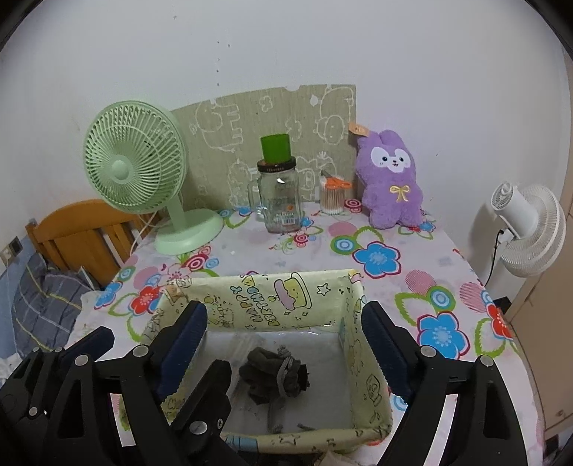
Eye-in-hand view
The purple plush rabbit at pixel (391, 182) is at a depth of 40 centimeters.
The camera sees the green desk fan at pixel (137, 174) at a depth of 30 centimeters.
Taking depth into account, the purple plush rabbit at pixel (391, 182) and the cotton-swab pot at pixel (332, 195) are 13 centimeters apart.
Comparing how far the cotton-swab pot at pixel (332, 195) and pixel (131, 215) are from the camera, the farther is pixel (131, 215).
